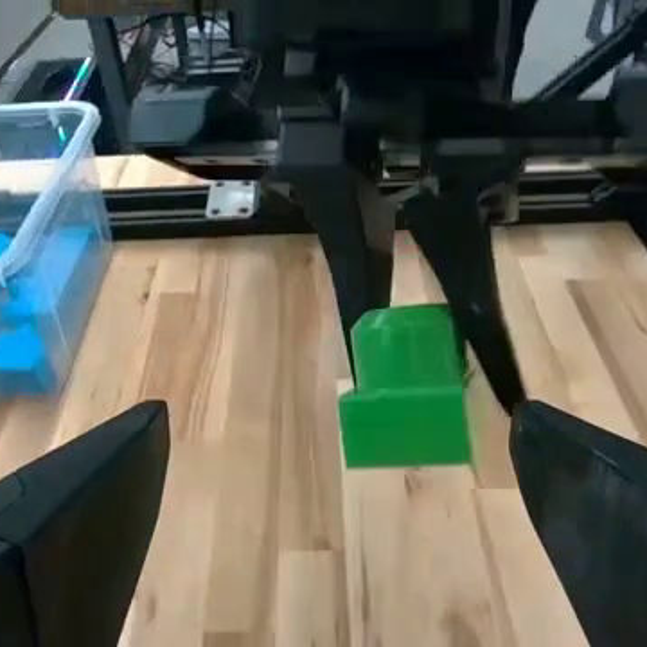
Query: Estimate depth: the block seen at (x=407, y=381). (Unit: inches) Roughly is fine. Use a full sentence.
Result: The block seen at (x=407, y=381) has a depth from the camera of 6 inches.
Query: Can the hand, opened 2 inches, get around the block seen at (x=407, y=381)? Answer yes or no.
Result: Yes.
